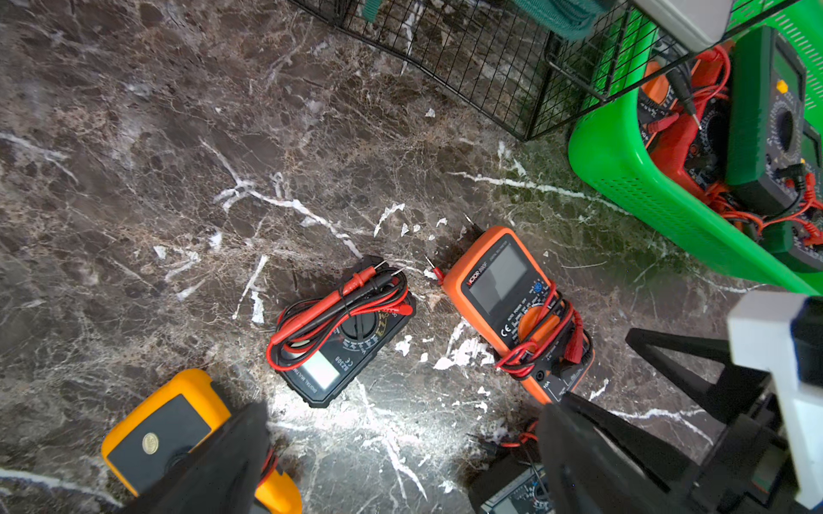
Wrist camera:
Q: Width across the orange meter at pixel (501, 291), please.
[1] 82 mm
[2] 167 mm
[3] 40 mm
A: [1]
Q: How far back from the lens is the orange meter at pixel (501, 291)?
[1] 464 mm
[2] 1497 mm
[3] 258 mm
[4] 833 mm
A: [3]
